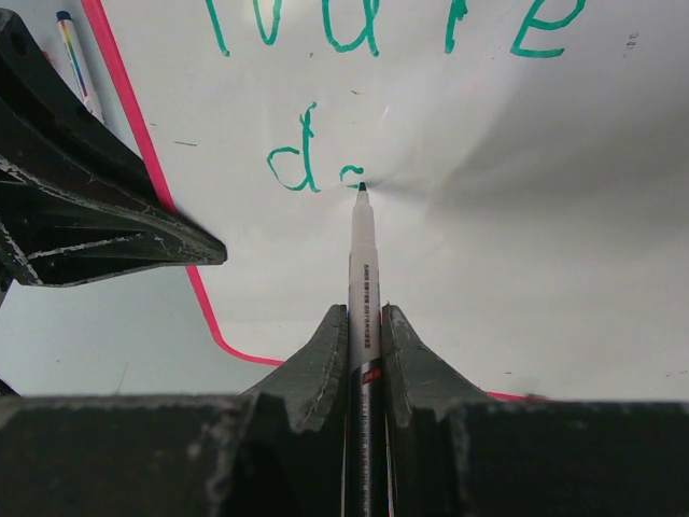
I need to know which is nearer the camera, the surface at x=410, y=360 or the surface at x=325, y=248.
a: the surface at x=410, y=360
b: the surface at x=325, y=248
a
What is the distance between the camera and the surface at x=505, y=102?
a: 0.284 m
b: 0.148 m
b
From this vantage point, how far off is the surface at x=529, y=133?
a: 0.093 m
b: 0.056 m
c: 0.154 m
c
